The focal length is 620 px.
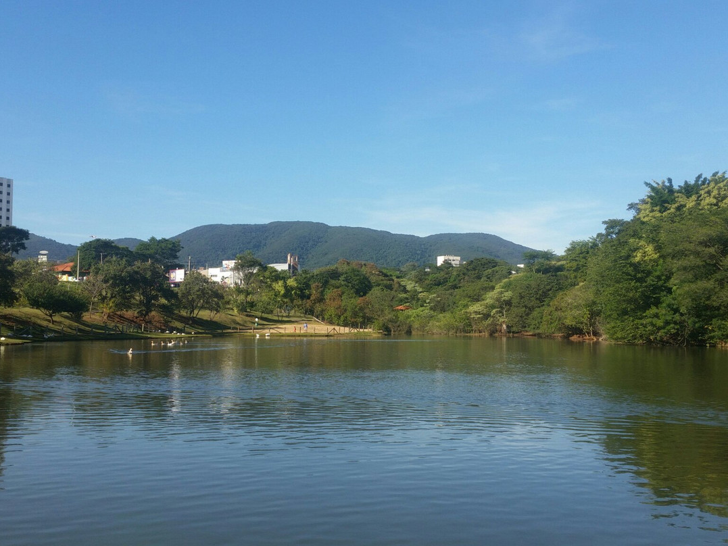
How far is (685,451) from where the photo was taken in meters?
16.5

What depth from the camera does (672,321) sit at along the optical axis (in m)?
69.1

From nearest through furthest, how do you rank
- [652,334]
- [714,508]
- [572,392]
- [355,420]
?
[714,508] < [355,420] < [572,392] < [652,334]

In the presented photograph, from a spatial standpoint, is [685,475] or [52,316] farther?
[52,316]

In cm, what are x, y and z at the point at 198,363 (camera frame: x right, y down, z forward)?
(-1158, 636, 4349)

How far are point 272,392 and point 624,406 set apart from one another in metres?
14.7

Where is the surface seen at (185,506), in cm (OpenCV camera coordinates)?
(-328, 430, 1144)

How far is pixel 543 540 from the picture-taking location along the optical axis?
10025 mm

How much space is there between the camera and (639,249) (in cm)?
7464

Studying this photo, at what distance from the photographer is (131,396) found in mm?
26025

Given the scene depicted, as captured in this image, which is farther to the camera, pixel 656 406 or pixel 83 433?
pixel 656 406

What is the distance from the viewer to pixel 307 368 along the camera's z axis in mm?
40872

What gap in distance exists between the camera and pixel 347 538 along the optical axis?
996cm

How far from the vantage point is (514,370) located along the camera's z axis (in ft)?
130

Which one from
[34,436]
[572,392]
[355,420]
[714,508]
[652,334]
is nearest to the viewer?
[714,508]

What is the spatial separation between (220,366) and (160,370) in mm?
4590

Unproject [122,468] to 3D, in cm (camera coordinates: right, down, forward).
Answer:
(-550, 446, 1417)

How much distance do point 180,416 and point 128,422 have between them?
1815mm

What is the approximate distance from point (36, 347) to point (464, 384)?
42.9m

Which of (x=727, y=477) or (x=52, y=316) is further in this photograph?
(x=52, y=316)

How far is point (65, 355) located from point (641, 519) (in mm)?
46675

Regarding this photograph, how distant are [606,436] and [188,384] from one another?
20.0 meters

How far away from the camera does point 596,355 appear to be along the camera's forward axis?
181 ft
